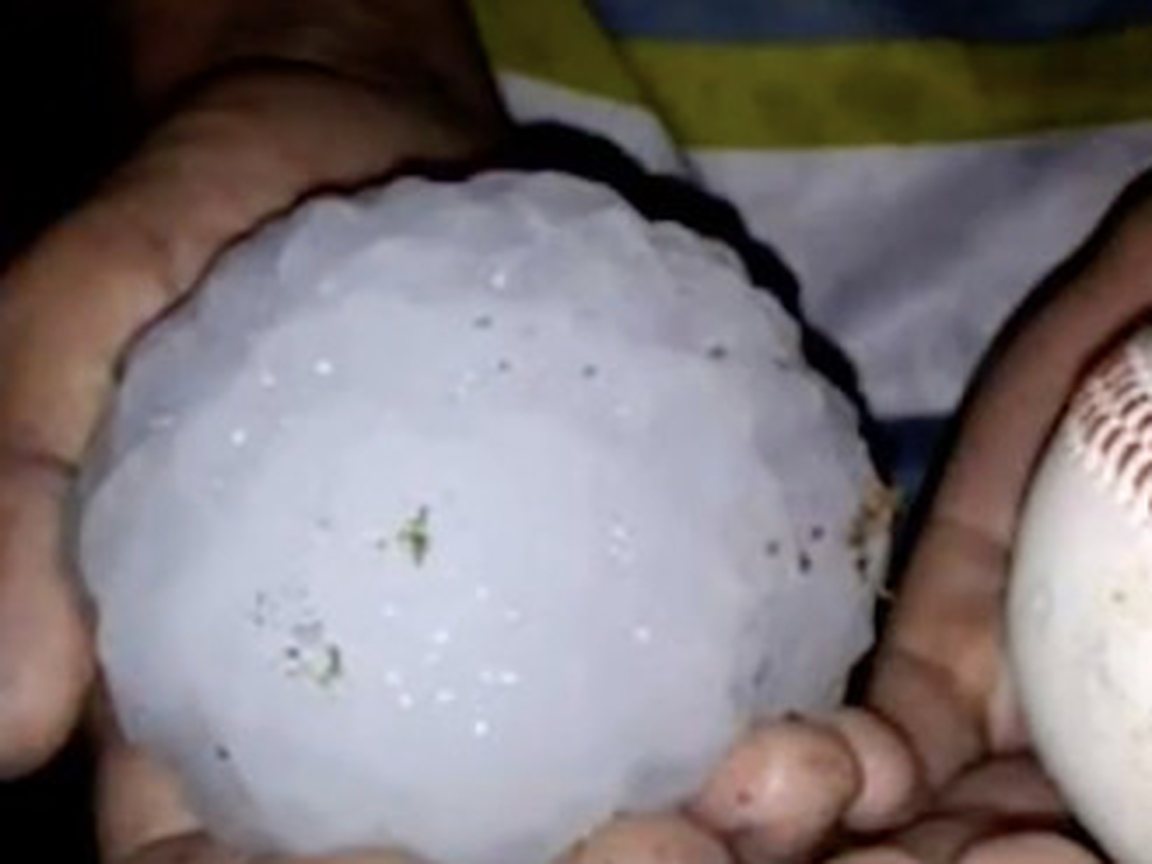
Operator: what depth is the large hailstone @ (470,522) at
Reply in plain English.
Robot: The large hailstone @ (470,522) sits 54.8 centimeters from the camera.
